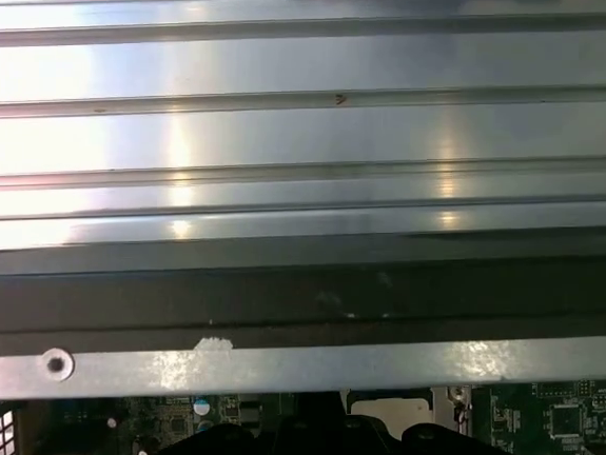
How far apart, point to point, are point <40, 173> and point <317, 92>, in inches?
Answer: 6.4
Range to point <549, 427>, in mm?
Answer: 214
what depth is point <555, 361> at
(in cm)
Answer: 6.1
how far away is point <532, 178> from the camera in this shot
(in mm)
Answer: 243
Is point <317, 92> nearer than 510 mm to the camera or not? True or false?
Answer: true
